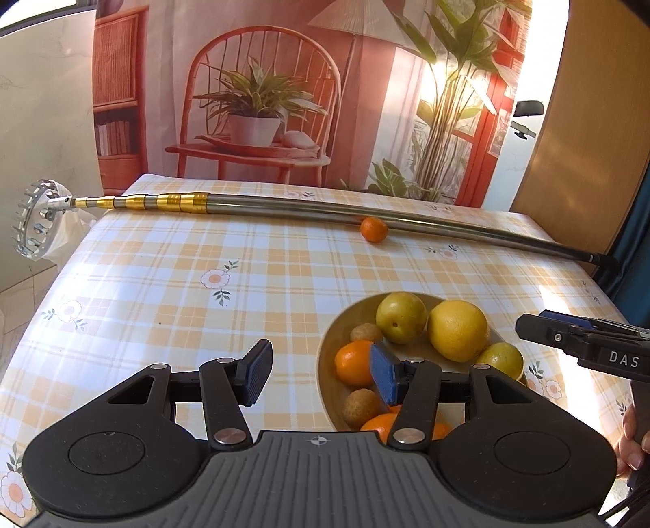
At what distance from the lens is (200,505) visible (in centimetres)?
3.8

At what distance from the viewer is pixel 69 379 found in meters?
0.179

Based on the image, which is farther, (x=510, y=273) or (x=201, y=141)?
(x=201, y=141)

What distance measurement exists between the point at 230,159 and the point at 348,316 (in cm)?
68.9

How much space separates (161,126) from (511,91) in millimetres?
999

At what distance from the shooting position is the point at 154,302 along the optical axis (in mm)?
265

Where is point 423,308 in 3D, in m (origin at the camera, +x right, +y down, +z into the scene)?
(0.091, 0.030, 0.251)

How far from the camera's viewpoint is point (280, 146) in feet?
2.510

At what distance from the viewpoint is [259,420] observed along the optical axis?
19.8cm

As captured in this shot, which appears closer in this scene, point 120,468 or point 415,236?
point 120,468

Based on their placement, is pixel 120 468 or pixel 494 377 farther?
pixel 494 377

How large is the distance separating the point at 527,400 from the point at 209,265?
316 millimetres

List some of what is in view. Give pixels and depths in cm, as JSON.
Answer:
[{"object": "desk", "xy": [163, 293], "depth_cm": 27.8}, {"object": "bowl", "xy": [329, 349], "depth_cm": 22.7}, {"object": "yellow-green fruit", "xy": [401, 312], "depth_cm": 24.6}, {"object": "lone mandarin", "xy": [374, 230], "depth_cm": 39.2}, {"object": "large lemon-coloured citrus", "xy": [458, 330], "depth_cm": 23.2}, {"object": "long telescopic metal pole", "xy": [325, 207], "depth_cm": 41.6}]

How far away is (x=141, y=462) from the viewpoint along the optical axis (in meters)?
0.045

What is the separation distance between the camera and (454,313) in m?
0.242

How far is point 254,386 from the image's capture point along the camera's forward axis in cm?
10.3

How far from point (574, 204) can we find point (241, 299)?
799 millimetres

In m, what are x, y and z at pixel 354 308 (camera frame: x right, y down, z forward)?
(0.031, 0.030, 0.265)
